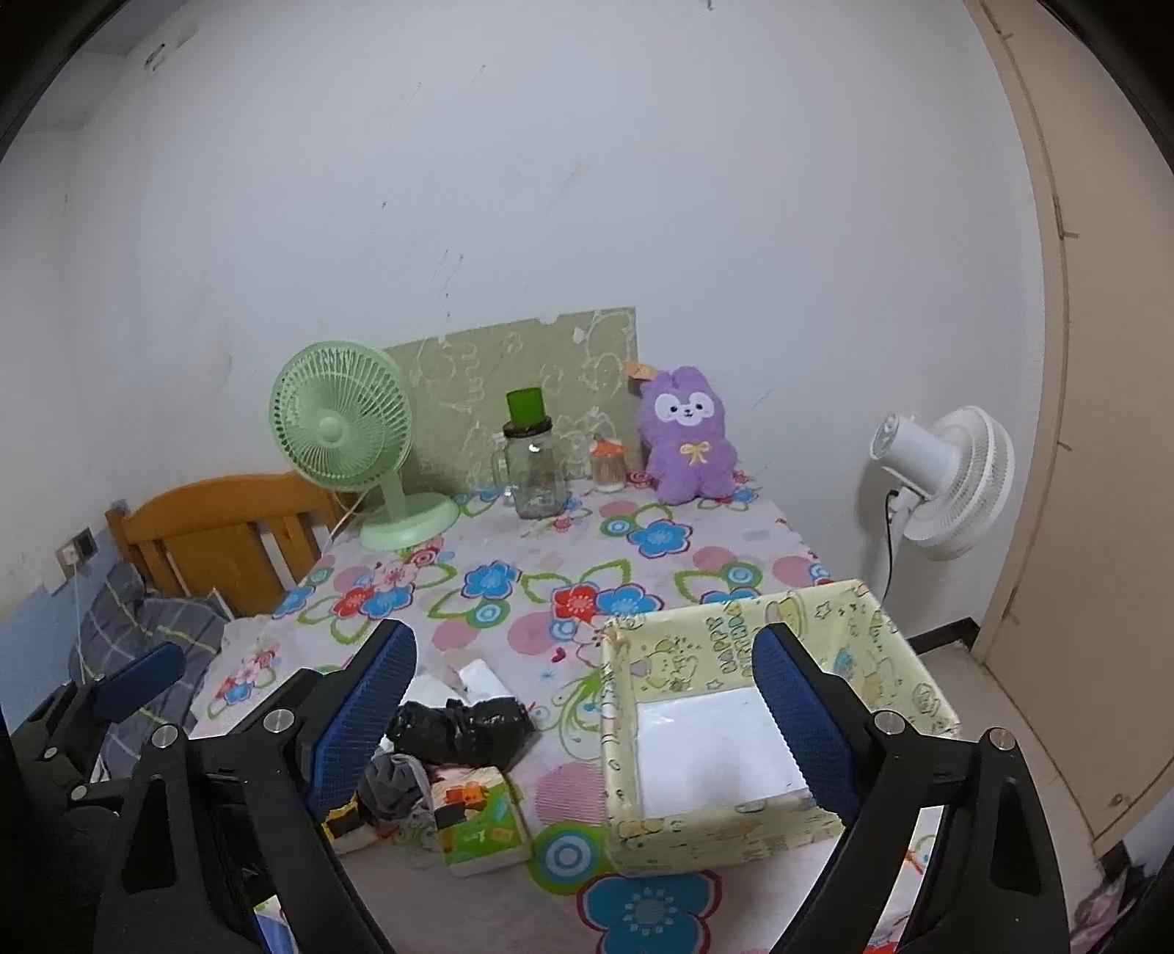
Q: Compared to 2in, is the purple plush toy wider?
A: yes
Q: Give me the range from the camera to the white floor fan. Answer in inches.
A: 22.4in
